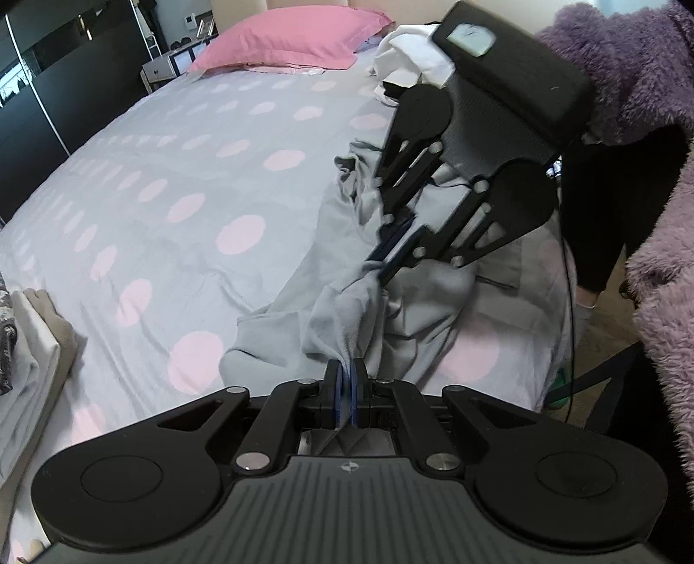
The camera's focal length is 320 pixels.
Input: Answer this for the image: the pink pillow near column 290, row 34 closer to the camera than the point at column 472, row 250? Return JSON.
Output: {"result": false}
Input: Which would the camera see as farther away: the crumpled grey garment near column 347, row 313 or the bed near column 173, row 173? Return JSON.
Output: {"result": "bed"}
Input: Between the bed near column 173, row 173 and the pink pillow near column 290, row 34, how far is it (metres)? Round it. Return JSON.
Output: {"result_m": 0.69}
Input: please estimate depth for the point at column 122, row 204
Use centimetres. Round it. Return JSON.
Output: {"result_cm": 54}
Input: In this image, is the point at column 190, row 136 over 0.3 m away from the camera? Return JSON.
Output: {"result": true}
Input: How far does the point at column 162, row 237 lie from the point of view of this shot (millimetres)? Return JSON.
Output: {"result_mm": 441}
